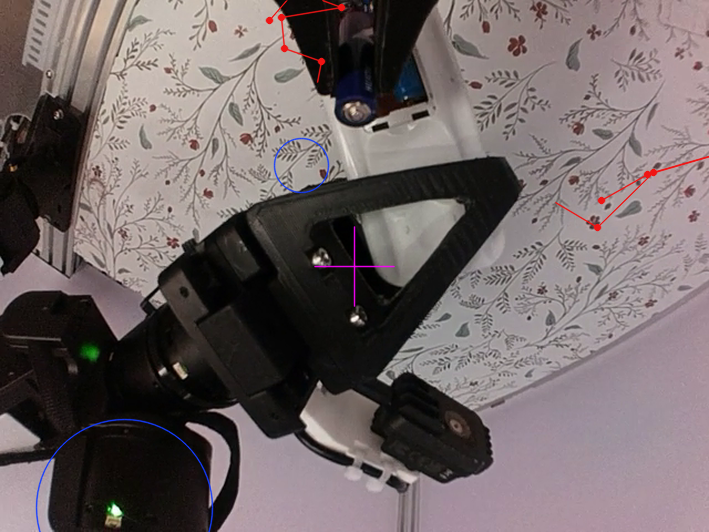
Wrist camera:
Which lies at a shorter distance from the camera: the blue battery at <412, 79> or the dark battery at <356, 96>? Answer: the dark battery
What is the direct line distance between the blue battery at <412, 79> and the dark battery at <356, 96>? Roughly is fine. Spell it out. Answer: four centimetres
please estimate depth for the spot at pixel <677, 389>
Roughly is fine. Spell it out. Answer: thirty-seven centimetres
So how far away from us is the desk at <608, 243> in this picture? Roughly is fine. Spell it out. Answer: thirty-six centimetres
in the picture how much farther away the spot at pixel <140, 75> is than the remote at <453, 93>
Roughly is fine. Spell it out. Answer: seventeen centimetres
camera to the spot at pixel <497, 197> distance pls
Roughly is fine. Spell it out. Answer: eleven centimetres
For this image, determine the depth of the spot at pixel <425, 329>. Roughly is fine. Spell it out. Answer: forty-eight centimetres
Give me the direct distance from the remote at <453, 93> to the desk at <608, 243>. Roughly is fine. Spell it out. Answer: thirty-five centimetres
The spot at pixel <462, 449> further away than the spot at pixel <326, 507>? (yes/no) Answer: no
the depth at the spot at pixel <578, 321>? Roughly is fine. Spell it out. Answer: forty-five centimetres
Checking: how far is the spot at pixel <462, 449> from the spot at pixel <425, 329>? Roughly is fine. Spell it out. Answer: thirty-five centimetres
